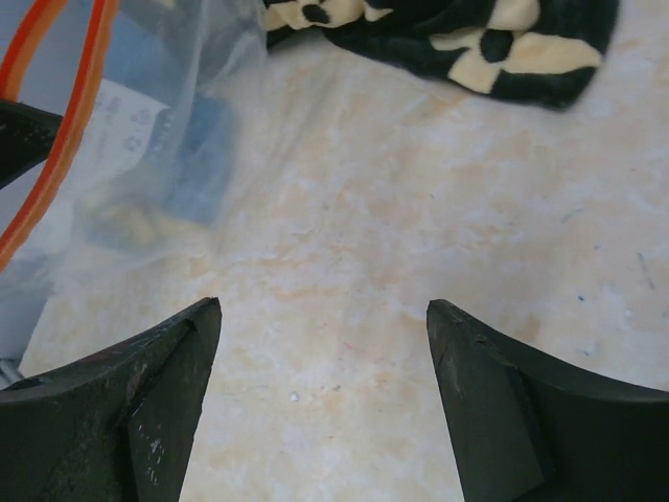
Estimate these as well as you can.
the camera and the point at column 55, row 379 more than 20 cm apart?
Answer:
No
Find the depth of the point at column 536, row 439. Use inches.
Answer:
2.9 in
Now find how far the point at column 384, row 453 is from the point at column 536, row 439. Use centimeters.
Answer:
25.0 cm
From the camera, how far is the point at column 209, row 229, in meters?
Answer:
0.476 m
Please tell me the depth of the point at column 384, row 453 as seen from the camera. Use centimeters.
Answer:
29.8 cm
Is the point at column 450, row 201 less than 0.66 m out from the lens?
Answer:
Yes
